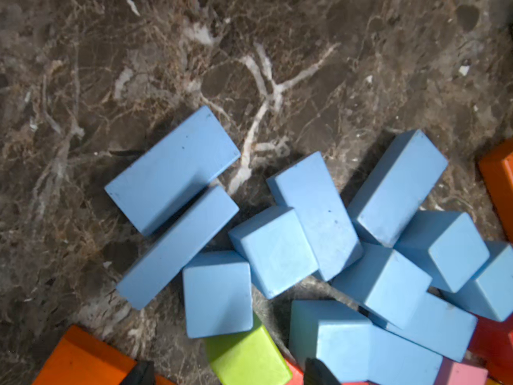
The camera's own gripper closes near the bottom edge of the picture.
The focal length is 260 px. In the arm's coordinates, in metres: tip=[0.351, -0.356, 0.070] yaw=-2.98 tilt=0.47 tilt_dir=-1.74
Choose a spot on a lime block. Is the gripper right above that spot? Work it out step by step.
Lime block: at (248, 368)
Where the gripper would land: (216, 341)
Gap right in the image ≈ 0.015 m
Gap up in the image ≈ -0.014 m
Image right, in the arm's axes = (cos(yaw), sin(yaw)) = (cos(-2.98), sin(-2.98)) = (-0.987, -0.161)
Image up, in the arm's axes = (-sin(yaw), cos(yaw)) = (0.161, -0.987)
Move = gap right × image right + gap up × image up = 0.015 × (-0.987, -0.161) + (-0.014) × (0.161, -0.987) = (-0.017, 0.011) m
New position = tip + move = (0.351, -0.356) + (-0.017, 0.011) = (0.334, -0.345) m
Distance to move = √((-0.017)² + 0.011²) = 0.02025 m
Lined up (within 0.02 m)? 0.02025 ≥ 0.02, so no
